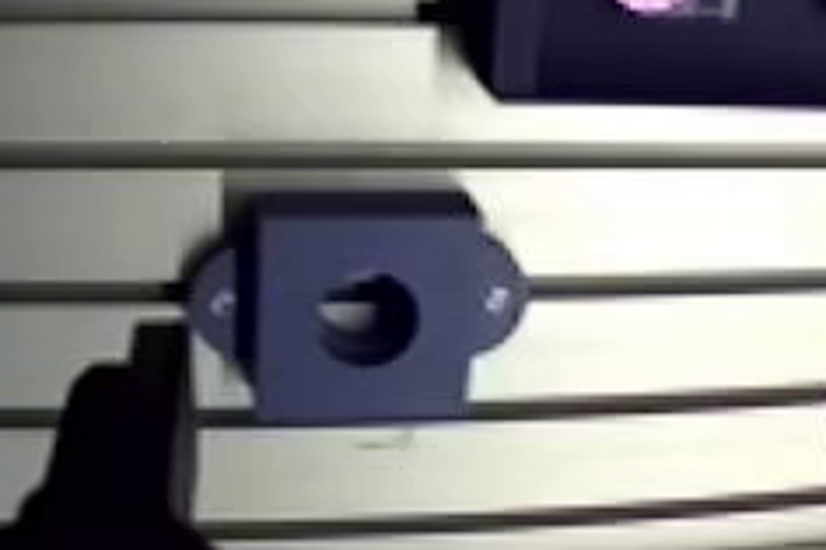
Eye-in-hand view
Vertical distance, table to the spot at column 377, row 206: 16 mm
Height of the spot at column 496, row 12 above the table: 31 mm
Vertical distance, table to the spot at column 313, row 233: 25 mm
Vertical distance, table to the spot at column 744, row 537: 0 mm
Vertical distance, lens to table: 434 mm
